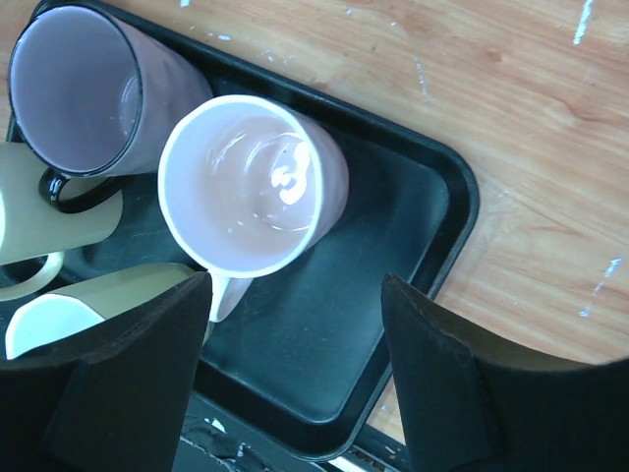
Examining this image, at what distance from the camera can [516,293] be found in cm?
24.1

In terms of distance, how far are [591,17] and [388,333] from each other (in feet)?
0.694

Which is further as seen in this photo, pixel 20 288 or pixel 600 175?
pixel 20 288

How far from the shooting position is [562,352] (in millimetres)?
239

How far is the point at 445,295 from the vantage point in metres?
0.253

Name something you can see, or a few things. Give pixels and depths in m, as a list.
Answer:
- purple-grey cup [79, 88]: 0.240 m
- black tray [432, 197]: 0.245 m

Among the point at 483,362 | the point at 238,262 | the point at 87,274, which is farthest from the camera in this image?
the point at 87,274

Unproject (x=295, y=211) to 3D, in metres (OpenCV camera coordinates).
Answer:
(-0.011, -0.015, 0.266)

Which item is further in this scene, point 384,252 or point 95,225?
point 95,225

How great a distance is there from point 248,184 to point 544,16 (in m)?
0.203

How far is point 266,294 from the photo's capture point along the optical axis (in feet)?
0.943

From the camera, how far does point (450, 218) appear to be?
0.238m

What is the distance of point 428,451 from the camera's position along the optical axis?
0.093m

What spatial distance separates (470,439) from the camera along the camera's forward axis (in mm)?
70

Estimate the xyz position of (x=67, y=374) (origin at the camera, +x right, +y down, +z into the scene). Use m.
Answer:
(-0.040, 0.023, 0.062)

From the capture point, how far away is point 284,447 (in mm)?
276

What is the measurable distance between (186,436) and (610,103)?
38.5 centimetres

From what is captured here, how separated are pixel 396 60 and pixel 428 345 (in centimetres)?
20.0
